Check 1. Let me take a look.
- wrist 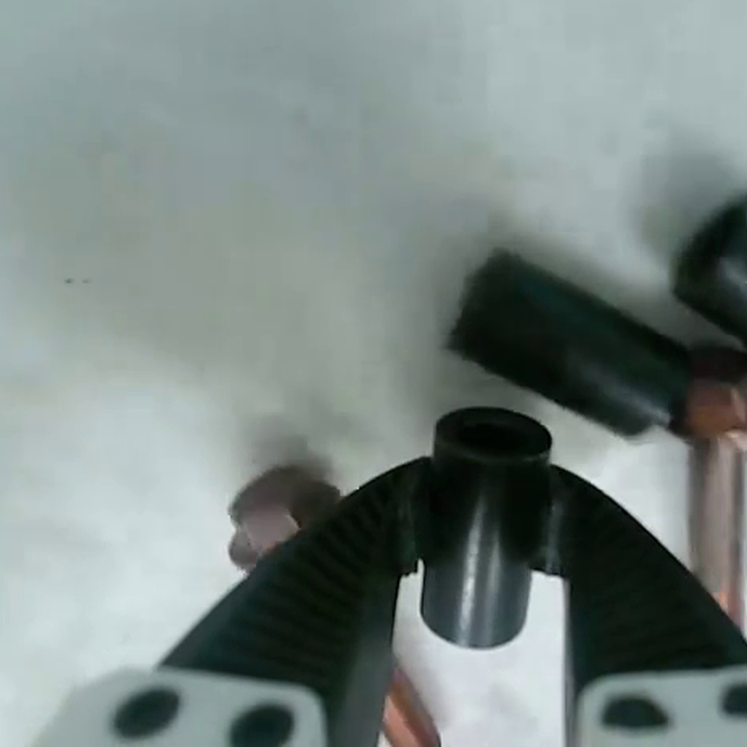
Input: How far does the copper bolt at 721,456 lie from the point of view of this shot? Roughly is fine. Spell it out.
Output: six inches
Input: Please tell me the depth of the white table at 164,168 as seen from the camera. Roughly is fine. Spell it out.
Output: five inches
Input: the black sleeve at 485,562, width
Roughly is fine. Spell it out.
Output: one inch
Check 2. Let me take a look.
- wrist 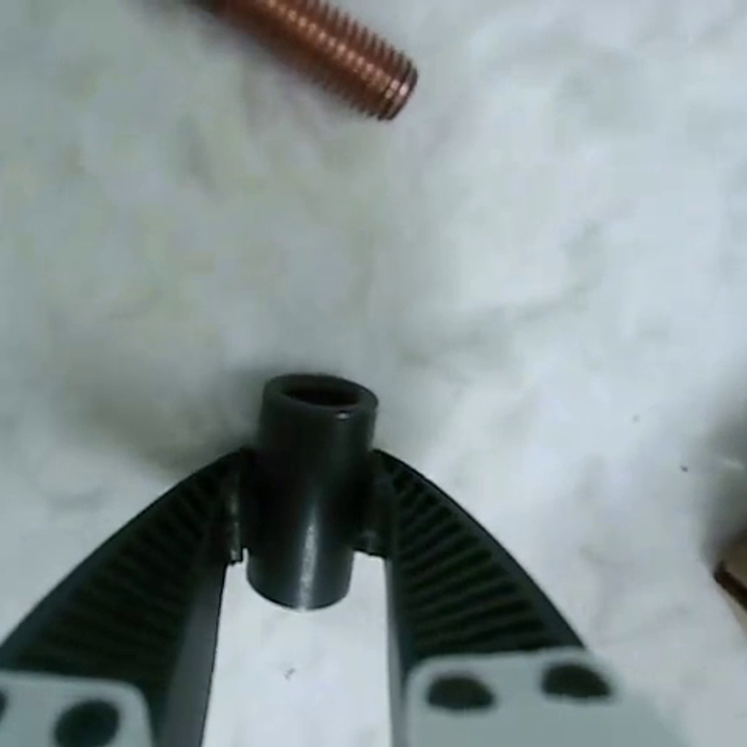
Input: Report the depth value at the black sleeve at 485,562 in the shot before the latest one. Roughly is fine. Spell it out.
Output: five inches
